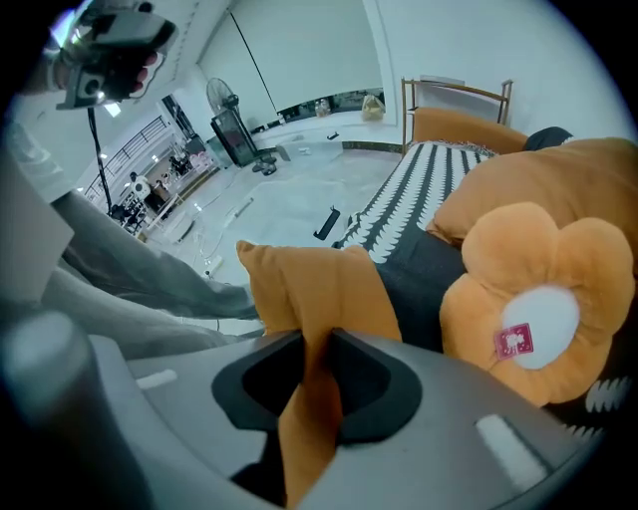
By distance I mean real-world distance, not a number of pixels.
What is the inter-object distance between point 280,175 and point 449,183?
1704mm

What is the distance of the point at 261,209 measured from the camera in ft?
3.40

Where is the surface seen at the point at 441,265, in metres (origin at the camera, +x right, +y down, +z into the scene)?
(0.229, 0.018, 0.228)

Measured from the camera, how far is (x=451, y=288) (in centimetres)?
17.9

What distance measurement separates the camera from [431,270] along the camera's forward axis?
0.23 metres

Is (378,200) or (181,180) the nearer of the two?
(378,200)

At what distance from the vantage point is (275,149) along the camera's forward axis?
231.3cm

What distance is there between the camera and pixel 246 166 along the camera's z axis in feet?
8.13

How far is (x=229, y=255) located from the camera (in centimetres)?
110.0

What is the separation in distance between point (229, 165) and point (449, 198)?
4.30 metres

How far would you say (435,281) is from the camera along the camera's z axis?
0.22 metres

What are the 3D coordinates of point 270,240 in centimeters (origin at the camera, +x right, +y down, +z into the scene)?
(-30.2, -10.1, 101.4)

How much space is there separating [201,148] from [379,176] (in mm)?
4872

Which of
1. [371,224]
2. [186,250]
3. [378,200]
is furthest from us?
[186,250]

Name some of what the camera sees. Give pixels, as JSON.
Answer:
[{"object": "flower-shaped orange pillow", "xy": [538, 309]}, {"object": "small orange pillow", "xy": [317, 283]}]

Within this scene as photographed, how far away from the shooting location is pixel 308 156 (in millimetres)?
1482

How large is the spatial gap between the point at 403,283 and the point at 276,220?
1.01 m

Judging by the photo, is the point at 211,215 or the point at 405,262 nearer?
the point at 405,262
